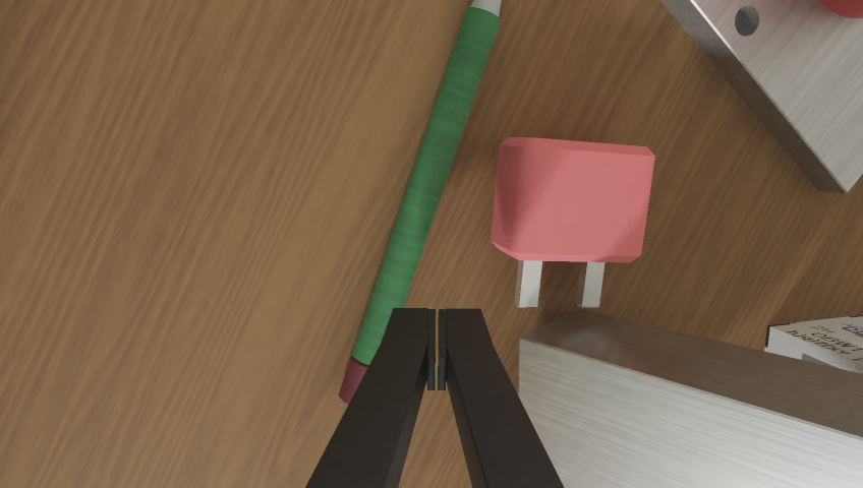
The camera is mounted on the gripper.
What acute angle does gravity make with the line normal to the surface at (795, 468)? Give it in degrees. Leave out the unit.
58
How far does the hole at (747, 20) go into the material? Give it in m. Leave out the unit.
0.006
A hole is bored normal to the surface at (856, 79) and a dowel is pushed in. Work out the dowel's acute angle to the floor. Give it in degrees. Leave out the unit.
90
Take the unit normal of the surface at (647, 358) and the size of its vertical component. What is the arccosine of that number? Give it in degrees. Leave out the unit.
90
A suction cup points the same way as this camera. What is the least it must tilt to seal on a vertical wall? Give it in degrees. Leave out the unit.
72
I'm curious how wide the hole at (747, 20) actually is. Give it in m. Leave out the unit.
0.009
